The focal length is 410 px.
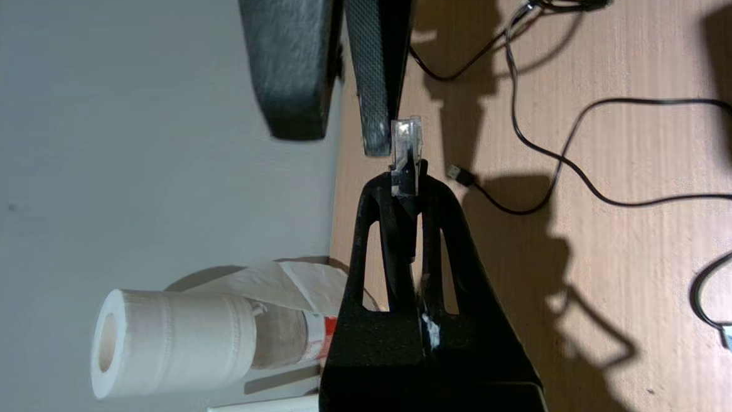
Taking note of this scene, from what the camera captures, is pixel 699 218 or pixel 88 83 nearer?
pixel 699 218

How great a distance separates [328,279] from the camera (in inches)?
19.30

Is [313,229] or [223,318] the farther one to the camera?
[313,229]

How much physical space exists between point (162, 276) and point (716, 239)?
0.48m

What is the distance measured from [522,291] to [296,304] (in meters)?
0.23

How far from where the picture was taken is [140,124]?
1.366 feet

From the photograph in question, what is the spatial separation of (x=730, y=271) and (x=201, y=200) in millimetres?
475

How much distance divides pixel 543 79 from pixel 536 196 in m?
0.11

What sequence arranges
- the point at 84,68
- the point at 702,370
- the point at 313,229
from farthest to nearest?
the point at 313,229
the point at 84,68
the point at 702,370

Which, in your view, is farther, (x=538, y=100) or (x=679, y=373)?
(x=538, y=100)

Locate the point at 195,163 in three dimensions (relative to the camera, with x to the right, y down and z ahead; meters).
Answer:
(-0.190, -0.047, 0.457)

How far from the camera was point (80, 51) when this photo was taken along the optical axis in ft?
1.25

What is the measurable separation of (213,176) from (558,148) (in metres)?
0.37

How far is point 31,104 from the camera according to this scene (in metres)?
0.35

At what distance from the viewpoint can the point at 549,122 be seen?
37.4cm

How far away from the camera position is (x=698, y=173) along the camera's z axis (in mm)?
293

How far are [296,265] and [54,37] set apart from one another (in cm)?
33.4

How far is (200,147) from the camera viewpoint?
46.2 centimetres

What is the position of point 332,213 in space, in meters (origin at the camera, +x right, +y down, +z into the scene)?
(-0.050, 0.011, 0.606)

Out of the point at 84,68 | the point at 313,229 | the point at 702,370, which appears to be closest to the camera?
the point at 702,370

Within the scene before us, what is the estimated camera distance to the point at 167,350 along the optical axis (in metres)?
0.31

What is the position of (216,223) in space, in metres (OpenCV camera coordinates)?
(-0.171, 0.020, 0.468)

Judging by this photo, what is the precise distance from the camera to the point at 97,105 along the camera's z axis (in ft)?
1.28
